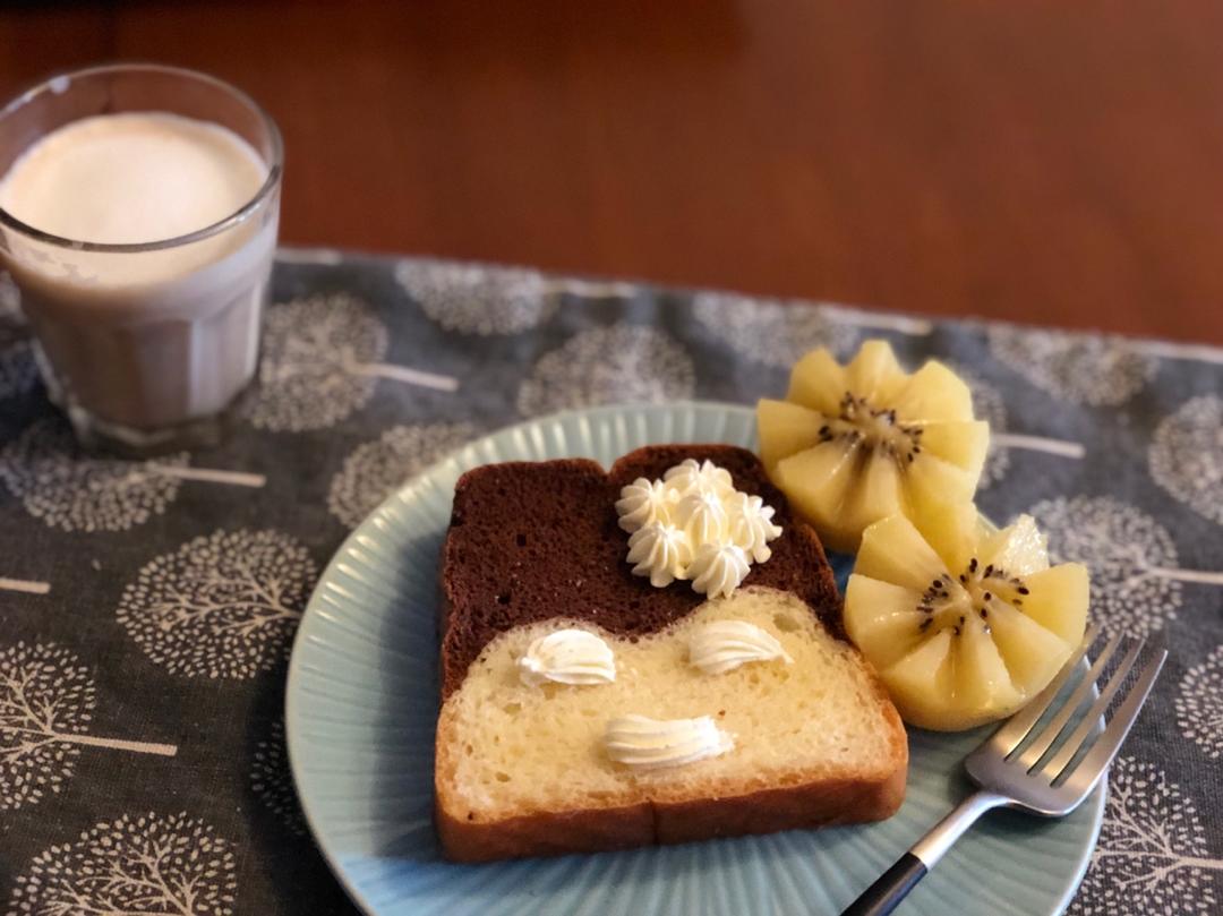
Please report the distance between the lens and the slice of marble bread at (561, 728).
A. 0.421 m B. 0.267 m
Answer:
A.
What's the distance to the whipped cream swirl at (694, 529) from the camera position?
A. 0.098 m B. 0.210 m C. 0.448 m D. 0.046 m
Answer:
C.
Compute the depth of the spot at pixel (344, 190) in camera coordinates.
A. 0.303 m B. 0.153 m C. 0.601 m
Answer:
C.
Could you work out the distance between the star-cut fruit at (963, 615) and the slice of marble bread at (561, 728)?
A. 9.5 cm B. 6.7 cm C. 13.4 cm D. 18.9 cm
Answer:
A.
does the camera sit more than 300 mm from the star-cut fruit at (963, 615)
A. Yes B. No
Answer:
A.
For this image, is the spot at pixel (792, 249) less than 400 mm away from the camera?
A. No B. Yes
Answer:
A.
